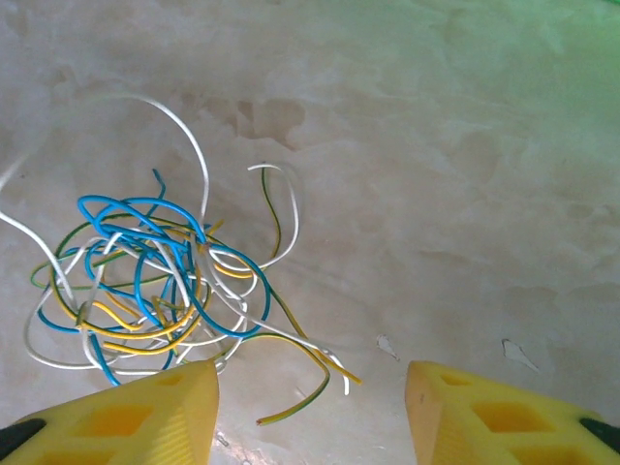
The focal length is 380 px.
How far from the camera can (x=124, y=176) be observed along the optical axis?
8.41 inches

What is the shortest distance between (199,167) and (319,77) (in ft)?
0.264

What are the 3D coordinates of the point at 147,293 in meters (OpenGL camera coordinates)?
(-0.083, -0.029, -0.194)

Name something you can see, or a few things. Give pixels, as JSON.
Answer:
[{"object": "cables", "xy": [146, 281]}]

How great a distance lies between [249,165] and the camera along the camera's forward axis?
19.9 centimetres

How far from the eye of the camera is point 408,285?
0.170m

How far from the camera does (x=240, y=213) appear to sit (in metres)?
0.194

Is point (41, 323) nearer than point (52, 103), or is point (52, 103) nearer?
point (41, 323)

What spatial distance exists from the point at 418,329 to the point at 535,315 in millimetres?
48

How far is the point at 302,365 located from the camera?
0.171 m

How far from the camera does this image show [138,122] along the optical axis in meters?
0.220

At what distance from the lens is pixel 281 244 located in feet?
0.610

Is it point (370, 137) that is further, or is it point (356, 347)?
point (370, 137)

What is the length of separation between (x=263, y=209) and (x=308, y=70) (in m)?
0.081

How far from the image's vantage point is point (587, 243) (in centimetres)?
15.9

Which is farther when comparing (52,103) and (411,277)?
(52,103)

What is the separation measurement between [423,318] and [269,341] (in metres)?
0.070

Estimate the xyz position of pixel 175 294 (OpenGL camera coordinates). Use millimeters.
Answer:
(-66, -28, -187)
